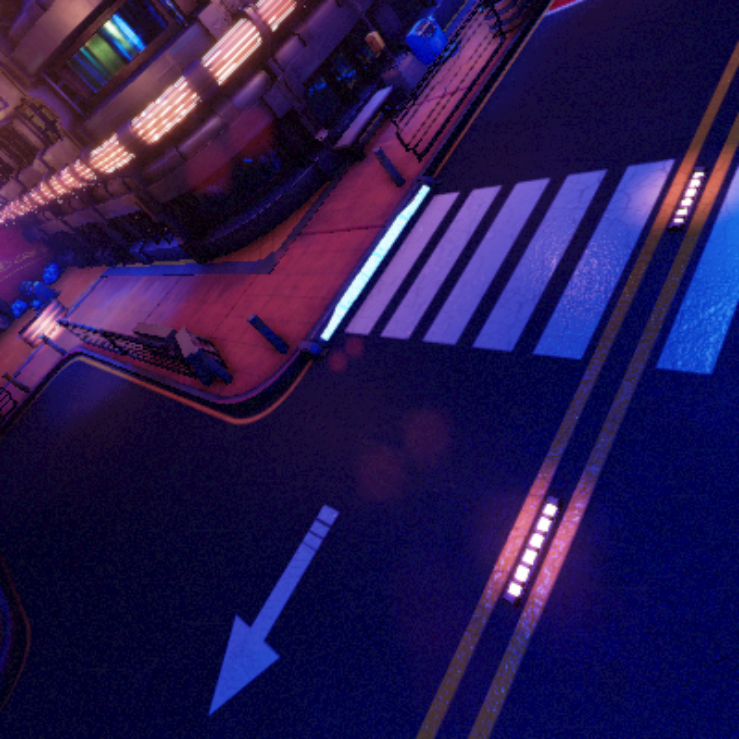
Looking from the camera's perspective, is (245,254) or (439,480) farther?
(245,254)

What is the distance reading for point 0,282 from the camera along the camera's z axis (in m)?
31.2

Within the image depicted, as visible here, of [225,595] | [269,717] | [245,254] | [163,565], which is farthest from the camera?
[245,254]

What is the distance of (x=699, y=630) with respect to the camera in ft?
18.3

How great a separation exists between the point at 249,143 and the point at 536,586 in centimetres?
1299

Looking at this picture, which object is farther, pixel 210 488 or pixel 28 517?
pixel 28 517

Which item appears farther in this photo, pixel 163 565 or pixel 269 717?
pixel 163 565

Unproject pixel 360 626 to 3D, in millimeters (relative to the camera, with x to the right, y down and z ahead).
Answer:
(-163, 2980, 7460)

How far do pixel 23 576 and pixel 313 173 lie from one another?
12.2 meters

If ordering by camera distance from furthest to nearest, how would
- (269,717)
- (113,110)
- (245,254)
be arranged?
(245,254)
(113,110)
(269,717)

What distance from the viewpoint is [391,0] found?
18106mm

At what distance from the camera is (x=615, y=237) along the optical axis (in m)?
8.84

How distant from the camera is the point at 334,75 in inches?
651

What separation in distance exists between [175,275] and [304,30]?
29.1 feet

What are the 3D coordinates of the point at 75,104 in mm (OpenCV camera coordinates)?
(-7968, -7146, 14540)

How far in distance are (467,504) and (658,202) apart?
16.9 ft

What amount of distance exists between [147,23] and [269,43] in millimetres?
3093

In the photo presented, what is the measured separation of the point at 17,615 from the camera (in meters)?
12.2

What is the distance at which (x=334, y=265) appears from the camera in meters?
13.0

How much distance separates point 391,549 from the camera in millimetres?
7862

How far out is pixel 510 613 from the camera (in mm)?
6553

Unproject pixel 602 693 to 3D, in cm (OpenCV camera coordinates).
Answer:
(195, 273, 571)

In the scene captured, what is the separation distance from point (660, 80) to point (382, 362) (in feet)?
23.1
